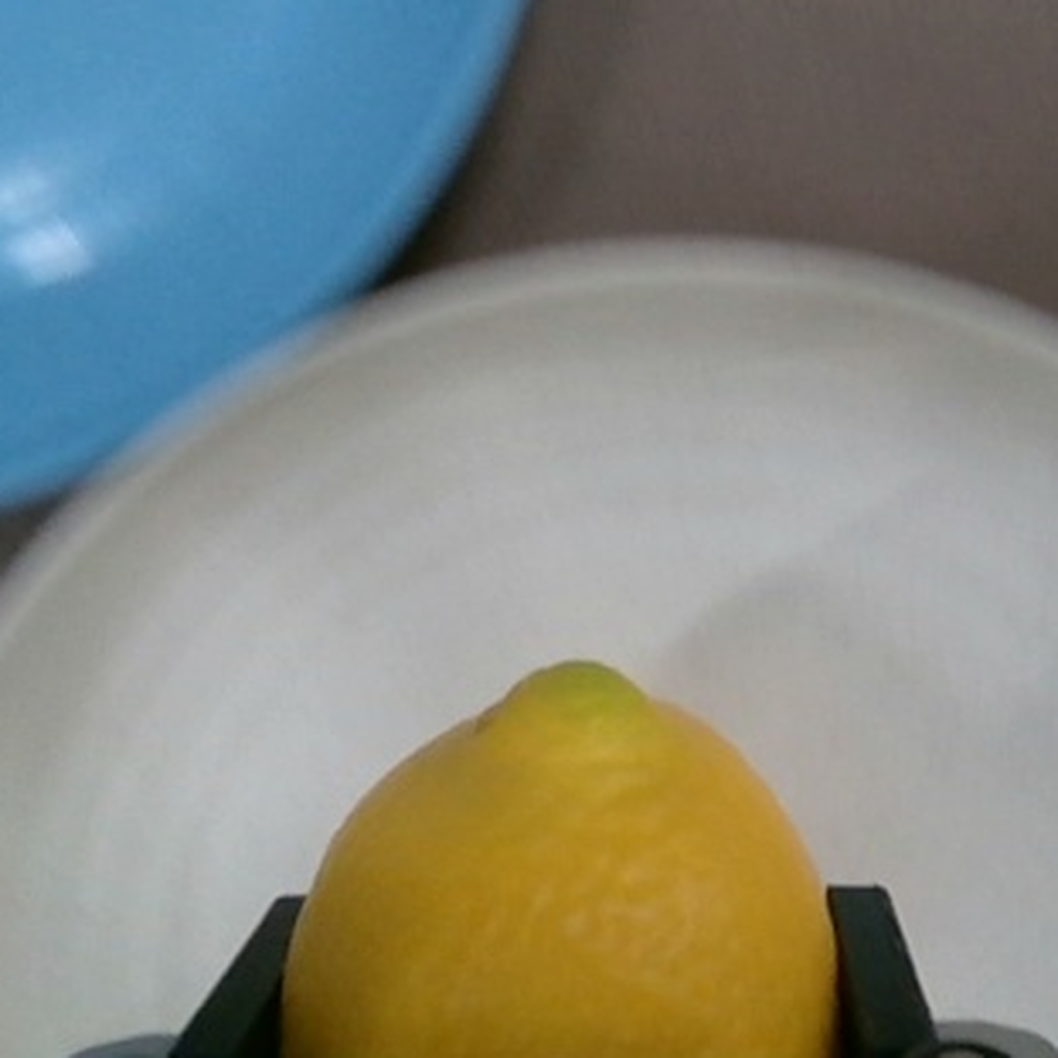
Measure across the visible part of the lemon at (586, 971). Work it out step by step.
Actual span ≈ 5.7 cm
Edge pixels: (287, 971), (835, 971)
Span in the image = 835 - 287 = 548 px
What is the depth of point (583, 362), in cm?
17.7
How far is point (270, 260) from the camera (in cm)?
17.5
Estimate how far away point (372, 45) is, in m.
0.179
